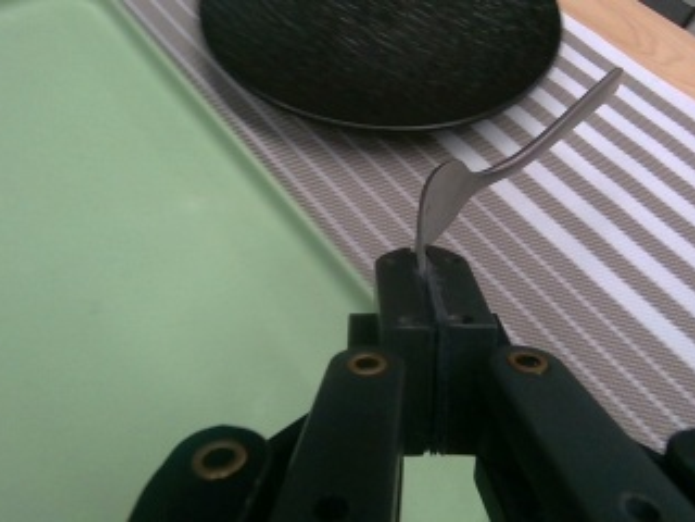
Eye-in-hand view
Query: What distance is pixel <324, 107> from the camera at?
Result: Measured from the camera, pixel <324, 107> is 23.5 cm away.
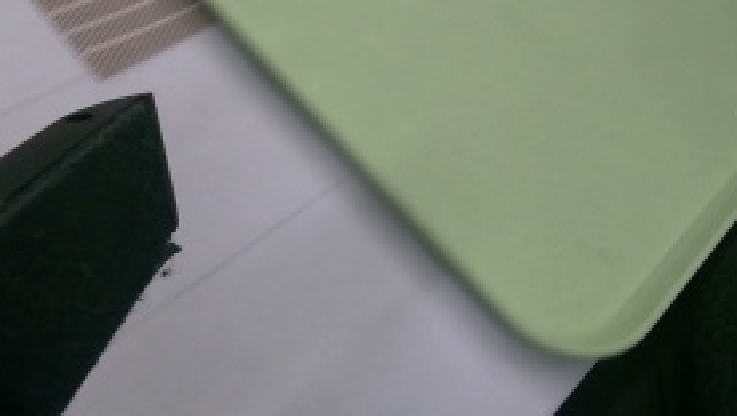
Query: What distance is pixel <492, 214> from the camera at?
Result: Measured from the camera, pixel <492, 214> is 21.3 cm away.
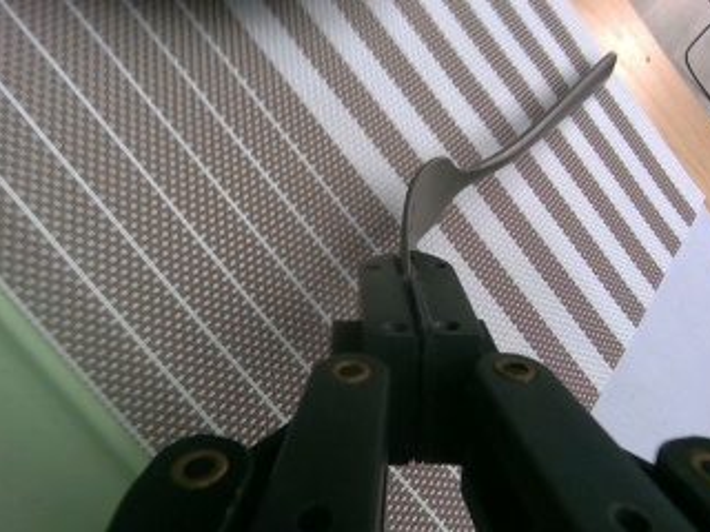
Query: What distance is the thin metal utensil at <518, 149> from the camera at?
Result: Measured from the camera, the thin metal utensil at <518, 149> is 16.9 cm away.
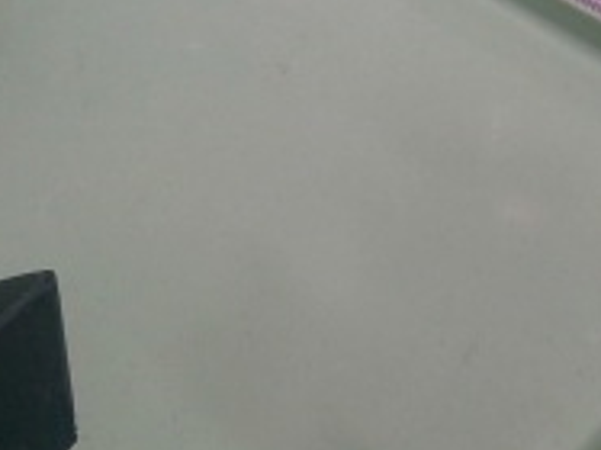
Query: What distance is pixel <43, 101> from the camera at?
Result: Measured from the camera, pixel <43, 101> is 26.1 cm away.
